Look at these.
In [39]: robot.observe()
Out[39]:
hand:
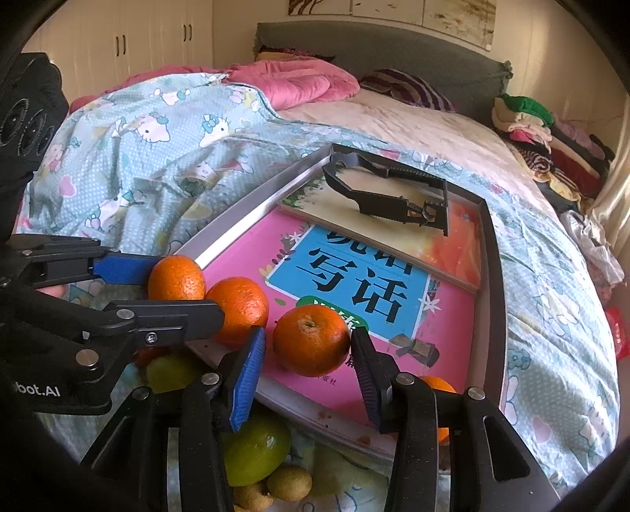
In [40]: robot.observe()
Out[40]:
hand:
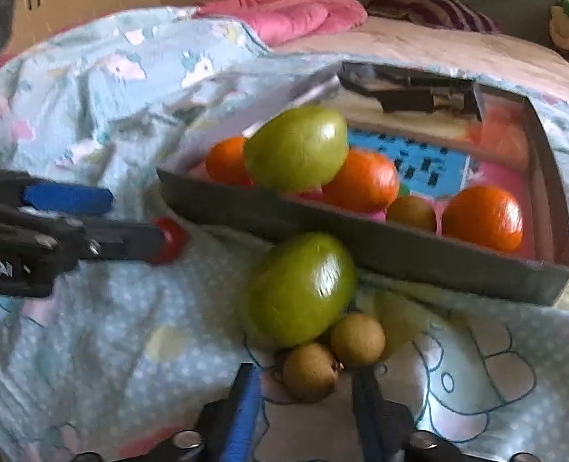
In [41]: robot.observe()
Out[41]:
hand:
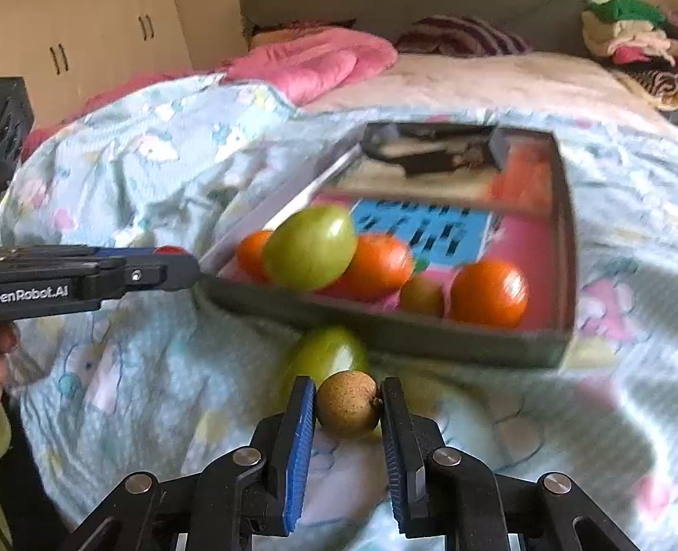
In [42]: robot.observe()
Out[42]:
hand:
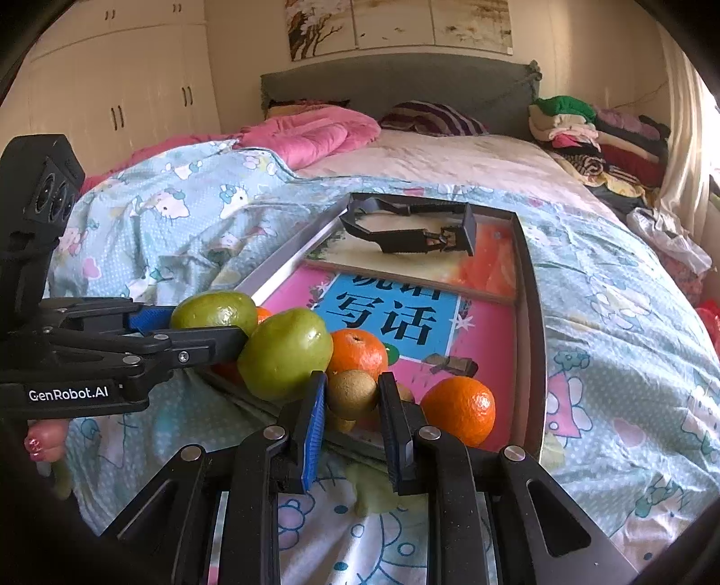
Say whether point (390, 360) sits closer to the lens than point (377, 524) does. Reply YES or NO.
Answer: NO
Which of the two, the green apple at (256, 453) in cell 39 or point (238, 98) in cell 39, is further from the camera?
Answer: point (238, 98) in cell 39
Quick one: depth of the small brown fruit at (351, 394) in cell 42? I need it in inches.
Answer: 4.3 inches
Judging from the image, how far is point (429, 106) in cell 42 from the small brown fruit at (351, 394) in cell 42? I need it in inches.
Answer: 65.1 inches
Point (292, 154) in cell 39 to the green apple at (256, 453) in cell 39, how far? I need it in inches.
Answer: 13.9 inches
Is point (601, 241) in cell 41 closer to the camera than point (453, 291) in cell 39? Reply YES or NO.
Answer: NO
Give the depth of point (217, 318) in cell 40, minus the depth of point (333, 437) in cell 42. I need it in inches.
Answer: 0.9 inches
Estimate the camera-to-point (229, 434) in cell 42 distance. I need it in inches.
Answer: 6.0 inches
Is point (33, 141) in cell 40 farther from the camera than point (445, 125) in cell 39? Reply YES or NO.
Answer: NO
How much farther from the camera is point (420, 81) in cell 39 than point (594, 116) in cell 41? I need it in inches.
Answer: 22.0 inches
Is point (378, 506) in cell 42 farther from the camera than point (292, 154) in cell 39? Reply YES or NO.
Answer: NO
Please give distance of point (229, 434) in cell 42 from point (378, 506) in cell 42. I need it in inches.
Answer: 4.0 inches
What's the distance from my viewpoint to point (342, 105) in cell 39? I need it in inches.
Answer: 28.1 inches
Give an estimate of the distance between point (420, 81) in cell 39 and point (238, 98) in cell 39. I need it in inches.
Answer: 51.0 inches
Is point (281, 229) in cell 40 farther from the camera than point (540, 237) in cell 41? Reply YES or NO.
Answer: NO
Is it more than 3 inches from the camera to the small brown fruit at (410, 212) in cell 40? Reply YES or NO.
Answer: YES
